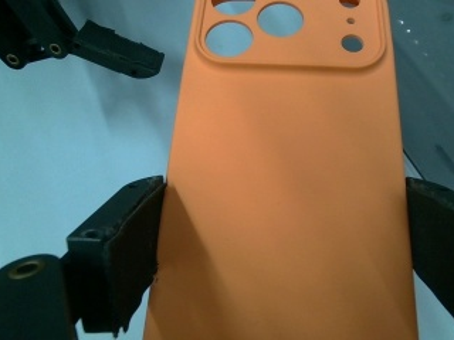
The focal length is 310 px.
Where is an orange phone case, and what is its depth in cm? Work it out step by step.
Location: (285, 259)
Endpoints: (168, 170), (402, 170)
Apparent size = 402 - 168 = 234 px
Real size ~ 6.4 cm
Distance from the camera = focal length * real size / apparent size = 310 * 6.4 / 234 = 8.5 cm
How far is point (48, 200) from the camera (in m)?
0.180
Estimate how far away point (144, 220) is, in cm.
7.3
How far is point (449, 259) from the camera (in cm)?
6.8
